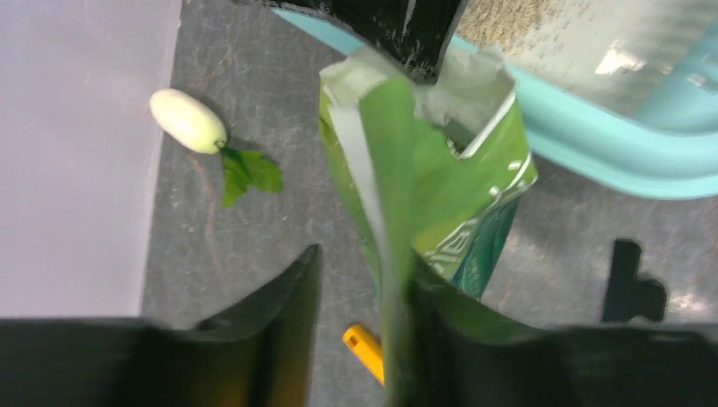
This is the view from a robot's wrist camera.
> Please give distance of point (677, 44) from point (250, 157). Use cm. Tell me briefly.
I get 44.2cm.
> Farther one, point (279, 347) or point (632, 85)? Tell me briefly.
Point (632, 85), by depth.
> What depth would a depth sensor at the camera report for point (345, 297)? Use cm. Tell me briefly.
Maybe 46.3cm.
> Determine whether point (250, 157) or point (139, 206) is closer to the camera. Tell me briefly.
Point (250, 157) is closer.
> depth of point (677, 44)
Use cm. Tell me briefly.
Maybe 30.1cm.
> Point (433, 352) closer than 10cm to the lens? Write 1 for yes and 0 for no.
1
